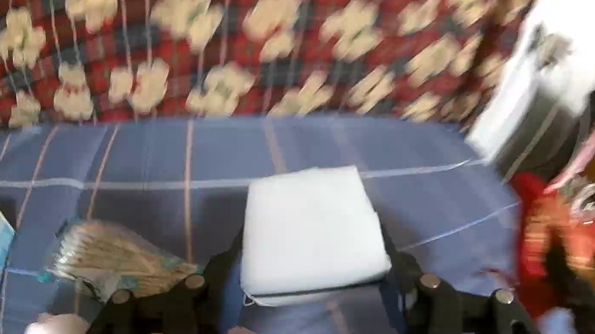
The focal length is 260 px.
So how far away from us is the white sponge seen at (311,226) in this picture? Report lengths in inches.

4.0 inches

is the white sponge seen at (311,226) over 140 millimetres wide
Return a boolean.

false

